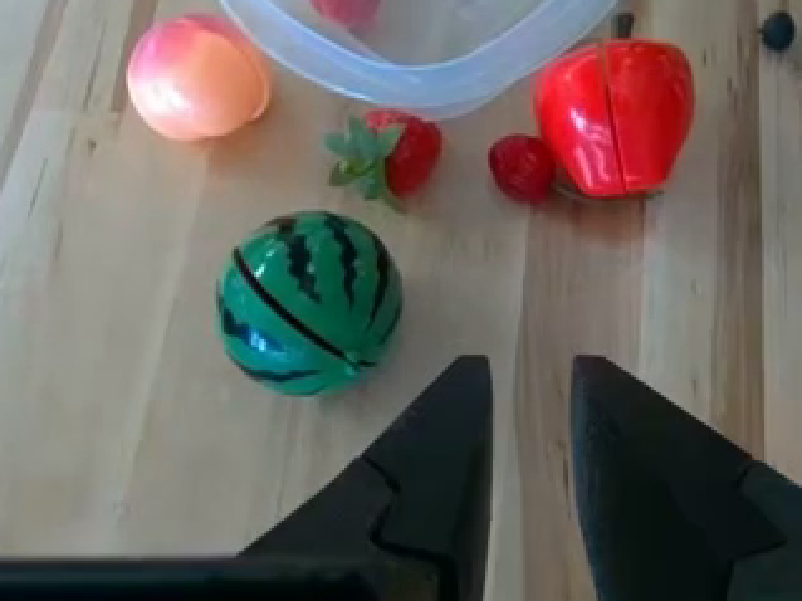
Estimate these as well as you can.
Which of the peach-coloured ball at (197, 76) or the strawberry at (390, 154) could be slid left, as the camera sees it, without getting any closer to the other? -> the peach-coloured ball
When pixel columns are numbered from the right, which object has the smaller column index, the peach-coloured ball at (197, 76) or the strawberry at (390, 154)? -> the strawberry
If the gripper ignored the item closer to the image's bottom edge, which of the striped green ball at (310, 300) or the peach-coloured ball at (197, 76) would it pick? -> the peach-coloured ball
